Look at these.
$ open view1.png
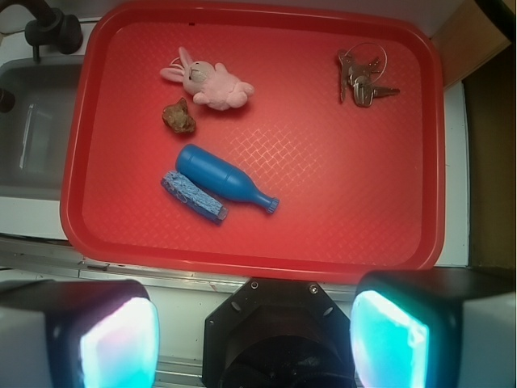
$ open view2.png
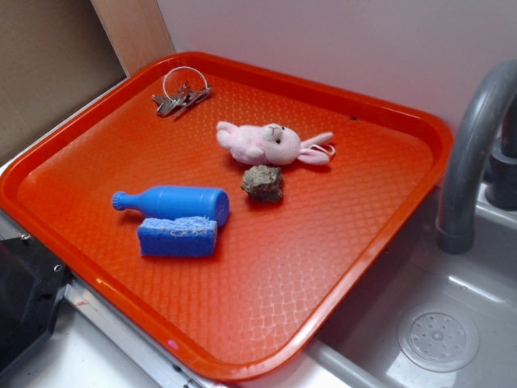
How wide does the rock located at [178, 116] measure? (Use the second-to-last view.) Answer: 2.8 centimeters
